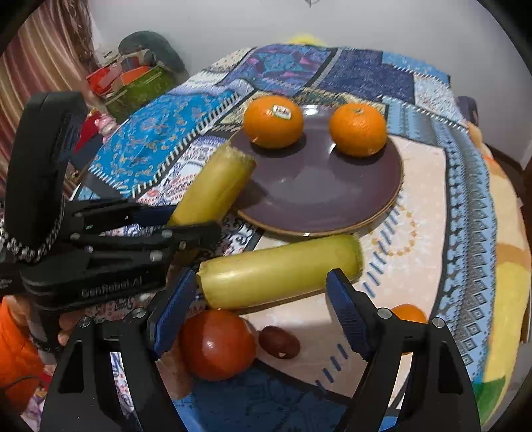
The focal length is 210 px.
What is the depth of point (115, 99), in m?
1.01
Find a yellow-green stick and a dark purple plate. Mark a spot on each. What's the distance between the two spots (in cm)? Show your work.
Yellow-green stick: pixel (213, 186), depth ≈ 14.6 cm
Dark purple plate: pixel (316, 186), depth ≈ 18.7 cm
Difference in the image plane ≈ 8.7 cm
Depth difference = 18.7 - 14.6 = 4.1 cm
Total distance = √(difference in the image plane² + depth difference²) = √(8.7² + 4.1²) = 9.6 cm
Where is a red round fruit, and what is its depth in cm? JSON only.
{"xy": [216, 346], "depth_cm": 9.4}
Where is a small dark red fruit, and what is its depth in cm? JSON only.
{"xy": [279, 342], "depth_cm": 10.8}
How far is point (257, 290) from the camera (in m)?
0.12
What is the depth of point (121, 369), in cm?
11.1
